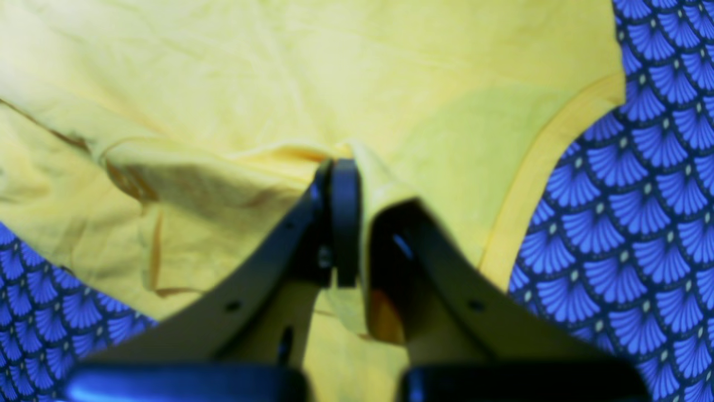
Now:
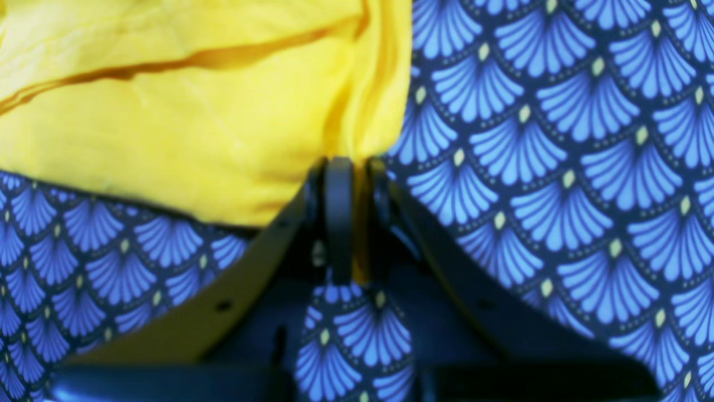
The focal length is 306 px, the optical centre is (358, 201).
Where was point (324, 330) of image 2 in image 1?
out of view
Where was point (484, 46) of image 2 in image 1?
hidden
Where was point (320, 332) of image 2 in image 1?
out of view
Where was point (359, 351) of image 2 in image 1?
out of view
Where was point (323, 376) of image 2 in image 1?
out of view
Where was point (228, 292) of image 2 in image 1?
on the gripper
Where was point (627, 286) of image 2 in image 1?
out of view
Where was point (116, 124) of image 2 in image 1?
hidden
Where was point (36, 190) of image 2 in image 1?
hidden
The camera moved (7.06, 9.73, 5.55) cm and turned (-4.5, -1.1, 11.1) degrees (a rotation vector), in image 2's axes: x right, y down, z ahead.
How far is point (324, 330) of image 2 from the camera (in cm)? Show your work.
Same point in image 1: out of view, so can't triangulate
Estimated depth: about 12.1 cm
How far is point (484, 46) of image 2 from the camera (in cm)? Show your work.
Same point in image 1: hidden, so can't triangulate
Estimated depth: about 11.2 cm
